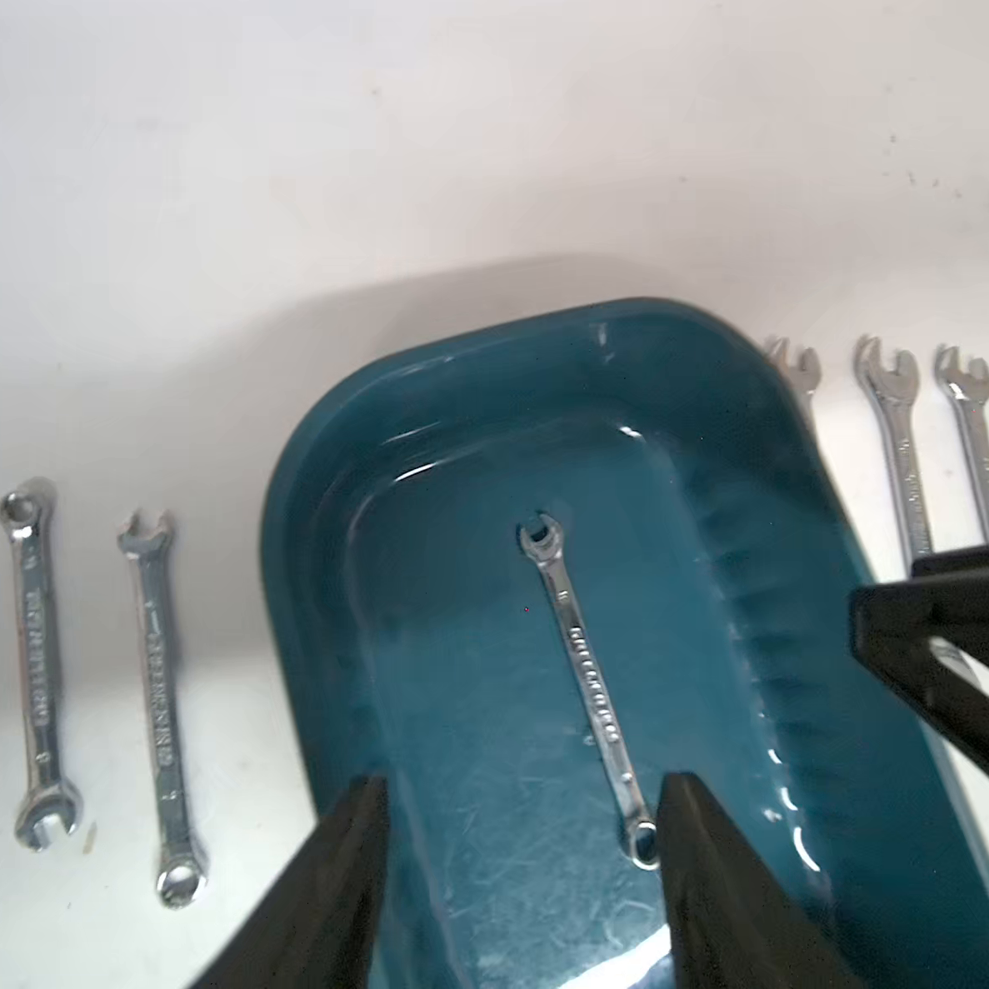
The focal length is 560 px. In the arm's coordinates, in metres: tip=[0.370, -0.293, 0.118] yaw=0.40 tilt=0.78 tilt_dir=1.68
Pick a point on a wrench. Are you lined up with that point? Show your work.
Wrench: at (587, 674)
Spot straight below the gripper: (451, 721)
Gap right in the picture ~ 0.049 m
Gap up in the picture ~ 0.013 m
Picture right, in the arm's axes = (cos(yaw), sin(yaw)) = (cos(0.40), sin(0.40)) = (0.921, 0.389)
Picture up, in the arm's axes = (-sin(yaw), cos(yaw)) = (-0.389, 0.921)
Move = gap right * picture right + gap up * picture up = 0.049 * (0.921, 0.389) + 0.013 * (-0.389, 0.921) = (0.040, 0.031) m
Target = tip + move = (0.370, -0.293) + (0.040, 0.031) = (0.410, -0.262) m
Distance to move = sqrt(0.040**2 + 0.031**2) = 0.051 m
Lined up (within 0.02 m)? 0.051 >= 0.02, so no
